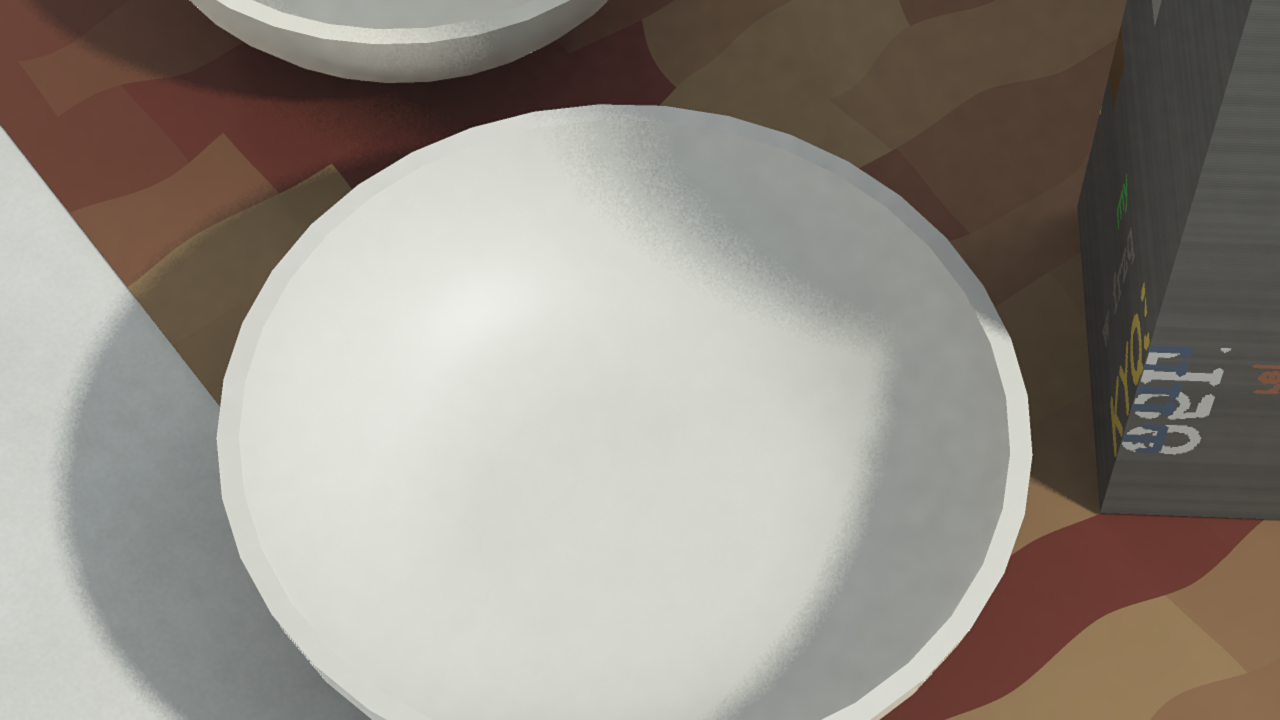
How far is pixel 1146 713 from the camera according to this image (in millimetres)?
386

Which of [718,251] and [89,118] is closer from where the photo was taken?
[718,251]

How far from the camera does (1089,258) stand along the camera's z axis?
16.61 inches

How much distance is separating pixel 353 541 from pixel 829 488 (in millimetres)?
69

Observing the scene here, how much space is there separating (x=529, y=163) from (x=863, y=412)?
0.203ft

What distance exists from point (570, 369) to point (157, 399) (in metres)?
0.062

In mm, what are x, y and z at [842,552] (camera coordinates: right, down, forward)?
(29, 28, 394)

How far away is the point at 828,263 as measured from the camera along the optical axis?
408mm

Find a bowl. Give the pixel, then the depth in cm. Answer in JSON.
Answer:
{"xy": [624, 430], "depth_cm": 40.6}

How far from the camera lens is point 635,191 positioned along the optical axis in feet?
1.356

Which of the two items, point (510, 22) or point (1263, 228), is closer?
point (1263, 228)

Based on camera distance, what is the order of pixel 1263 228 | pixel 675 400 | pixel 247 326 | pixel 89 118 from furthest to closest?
1. pixel 89 118
2. pixel 675 400
3. pixel 247 326
4. pixel 1263 228

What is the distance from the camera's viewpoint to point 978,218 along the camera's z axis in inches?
17.13

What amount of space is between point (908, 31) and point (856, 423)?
0.277 ft

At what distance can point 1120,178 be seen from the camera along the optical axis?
1.300ft

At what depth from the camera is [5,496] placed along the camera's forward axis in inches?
15.87

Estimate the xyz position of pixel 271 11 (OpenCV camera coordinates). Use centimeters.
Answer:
(-5.6, -5.3, 41.8)

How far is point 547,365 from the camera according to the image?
413 millimetres
